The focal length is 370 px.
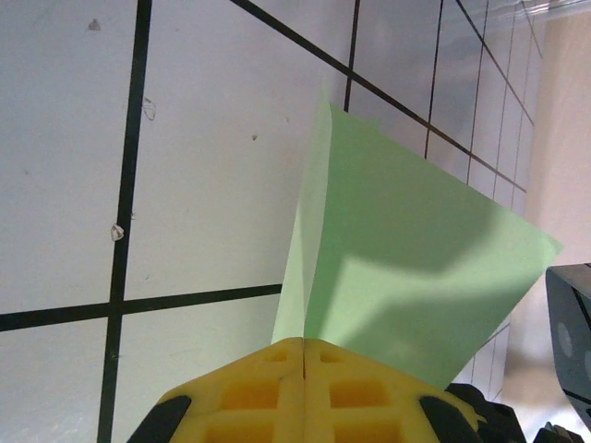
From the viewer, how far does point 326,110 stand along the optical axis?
160 mm

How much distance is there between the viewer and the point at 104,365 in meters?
0.099

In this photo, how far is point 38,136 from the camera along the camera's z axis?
0.271ft

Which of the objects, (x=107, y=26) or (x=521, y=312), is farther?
(x=521, y=312)

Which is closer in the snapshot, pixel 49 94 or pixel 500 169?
pixel 49 94

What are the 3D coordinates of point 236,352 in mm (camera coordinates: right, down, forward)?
(-21, 48, 135)

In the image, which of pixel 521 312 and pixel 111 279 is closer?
pixel 111 279

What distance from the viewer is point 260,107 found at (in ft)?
0.435

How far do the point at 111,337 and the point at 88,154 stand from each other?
0.162 feet

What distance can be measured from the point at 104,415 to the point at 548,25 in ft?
2.567

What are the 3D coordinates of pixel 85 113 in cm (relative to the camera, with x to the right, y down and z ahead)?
(-5.2, -2.7, 9.0)

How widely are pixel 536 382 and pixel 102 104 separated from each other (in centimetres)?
70.6

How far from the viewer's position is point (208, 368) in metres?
0.126

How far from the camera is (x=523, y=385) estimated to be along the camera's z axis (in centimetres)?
58.1

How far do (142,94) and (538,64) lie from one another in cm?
62.0

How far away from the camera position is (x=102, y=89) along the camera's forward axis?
92mm

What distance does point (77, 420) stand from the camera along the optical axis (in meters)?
0.095
